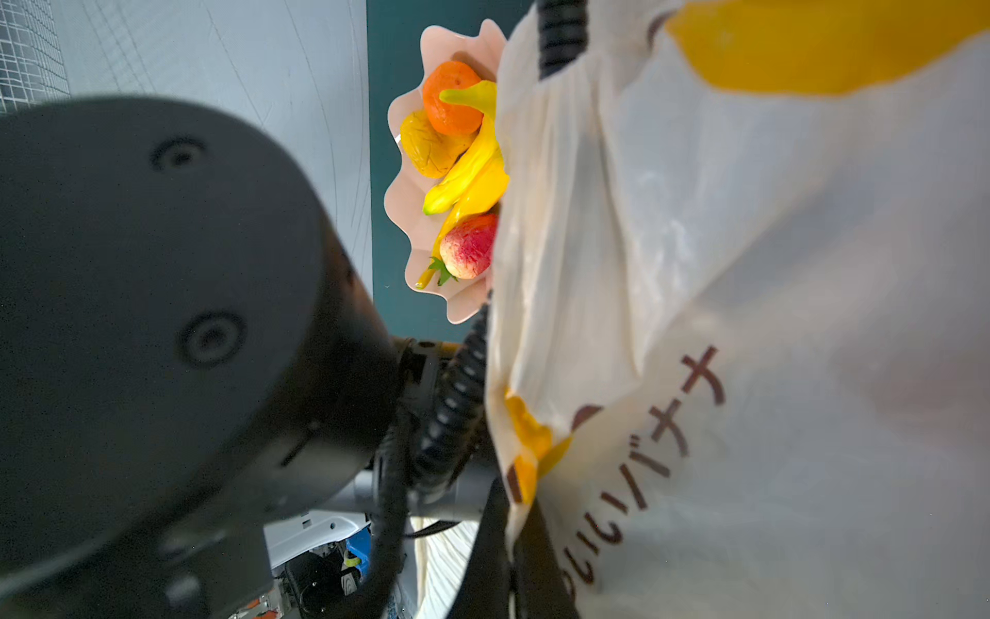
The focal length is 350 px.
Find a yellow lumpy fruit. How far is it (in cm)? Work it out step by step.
Position in the image: (428, 145)
Edge pixels: (400, 131), (456, 159)
Size in the image = sqrt((456 - 400)^2 + (159 - 131)^2) = 63 px
Actual size: about 6.3 cm
Distance from the camera = focal length * actual size / size in the image = 350 * 6.3 / 63 = 35.0 cm
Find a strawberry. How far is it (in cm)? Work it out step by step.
Position in the image: (472, 247)
Edge pixels: (461, 279), (472, 216)
Size in the image = sqrt((472 - 461)^2 + (279 - 216)^2) = 64 px
Actual size: about 6.5 cm
Distance from the camera = focal length * actual size / size in the image = 350 * 6.5 / 64 = 35.5 cm
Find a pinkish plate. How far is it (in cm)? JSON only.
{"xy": [423, 237], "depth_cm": 43.7}
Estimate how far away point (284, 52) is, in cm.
50.1
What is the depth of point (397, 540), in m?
0.094
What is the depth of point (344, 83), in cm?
56.3
